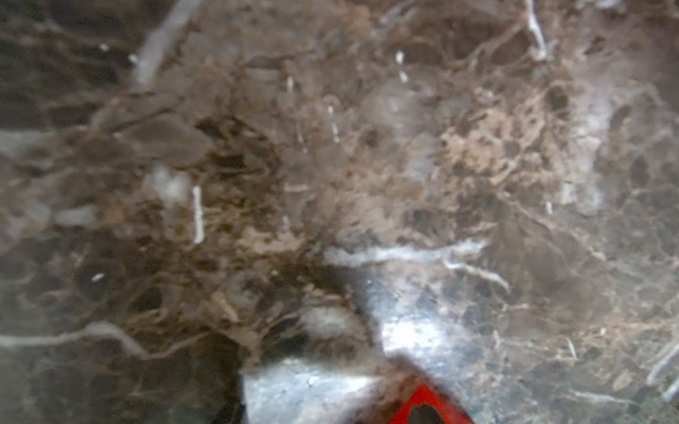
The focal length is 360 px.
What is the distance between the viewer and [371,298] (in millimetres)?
100

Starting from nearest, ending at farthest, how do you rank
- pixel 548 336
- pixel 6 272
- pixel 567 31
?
pixel 6 272 < pixel 567 31 < pixel 548 336

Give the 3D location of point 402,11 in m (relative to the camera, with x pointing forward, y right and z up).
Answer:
(0.083, 0.014, 0.043)

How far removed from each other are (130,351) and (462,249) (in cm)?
9.0

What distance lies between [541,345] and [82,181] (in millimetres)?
140

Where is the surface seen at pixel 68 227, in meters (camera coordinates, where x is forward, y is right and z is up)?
(0.074, -0.058, -0.003)

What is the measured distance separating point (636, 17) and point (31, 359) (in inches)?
6.78

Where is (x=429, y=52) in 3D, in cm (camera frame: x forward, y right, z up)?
(8.7, 2.1, 3.6)

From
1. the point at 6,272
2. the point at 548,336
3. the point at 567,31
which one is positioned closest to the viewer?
the point at 6,272

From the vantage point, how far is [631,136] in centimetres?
11.2

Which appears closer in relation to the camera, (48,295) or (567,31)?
(48,295)

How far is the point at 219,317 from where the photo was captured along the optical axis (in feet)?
0.290

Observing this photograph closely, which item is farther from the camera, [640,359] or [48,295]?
[640,359]

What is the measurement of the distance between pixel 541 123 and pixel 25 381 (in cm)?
14.2

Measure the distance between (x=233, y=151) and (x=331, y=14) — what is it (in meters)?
0.035

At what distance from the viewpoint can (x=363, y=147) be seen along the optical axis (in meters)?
0.088

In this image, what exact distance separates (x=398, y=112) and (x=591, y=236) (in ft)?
0.255

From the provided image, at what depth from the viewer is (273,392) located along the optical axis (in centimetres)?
9.8

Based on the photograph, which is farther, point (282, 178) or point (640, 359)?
point (640, 359)

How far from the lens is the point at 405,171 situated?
93 mm

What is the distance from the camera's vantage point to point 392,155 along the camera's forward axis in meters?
0.091

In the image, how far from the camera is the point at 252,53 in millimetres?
76

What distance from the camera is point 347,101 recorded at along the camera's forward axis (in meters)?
0.084
